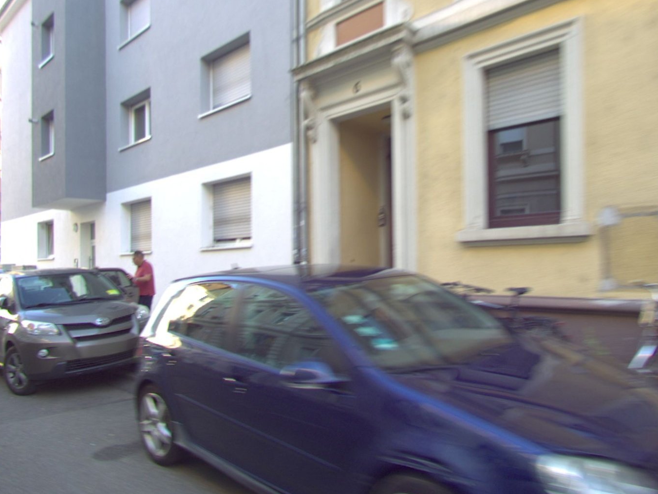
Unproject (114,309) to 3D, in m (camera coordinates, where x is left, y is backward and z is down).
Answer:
(2.84, -6.59, 0.81)

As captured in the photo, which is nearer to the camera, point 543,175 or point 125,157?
point 543,175

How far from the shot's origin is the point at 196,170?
1051 cm

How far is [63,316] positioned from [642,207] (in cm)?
672

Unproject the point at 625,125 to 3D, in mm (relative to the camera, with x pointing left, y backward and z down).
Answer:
(-3048, -4863, -1209)

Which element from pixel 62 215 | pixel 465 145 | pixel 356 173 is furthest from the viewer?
pixel 62 215

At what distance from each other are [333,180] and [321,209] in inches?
19.9

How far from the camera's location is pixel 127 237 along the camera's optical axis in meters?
13.4

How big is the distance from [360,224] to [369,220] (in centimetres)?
31

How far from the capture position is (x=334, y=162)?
7866 mm

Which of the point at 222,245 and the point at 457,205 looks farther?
the point at 222,245

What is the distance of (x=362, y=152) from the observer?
858cm

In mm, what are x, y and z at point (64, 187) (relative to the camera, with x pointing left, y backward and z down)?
(6985, -13270, -1526)

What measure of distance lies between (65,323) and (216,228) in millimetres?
4608

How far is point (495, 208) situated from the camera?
6066 mm

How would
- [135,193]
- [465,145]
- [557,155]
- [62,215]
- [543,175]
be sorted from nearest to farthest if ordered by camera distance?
[465,145] → [543,175] → [557,155] → [135,193] → [62,215]

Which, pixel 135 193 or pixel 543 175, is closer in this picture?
pixel 543 175

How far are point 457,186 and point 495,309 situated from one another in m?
3.18

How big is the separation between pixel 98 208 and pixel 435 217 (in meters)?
11.2

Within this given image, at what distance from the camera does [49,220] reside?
56.8 feet

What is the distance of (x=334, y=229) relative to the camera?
7.81m

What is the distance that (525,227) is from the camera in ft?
17.9

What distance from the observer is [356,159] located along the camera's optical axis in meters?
8.45
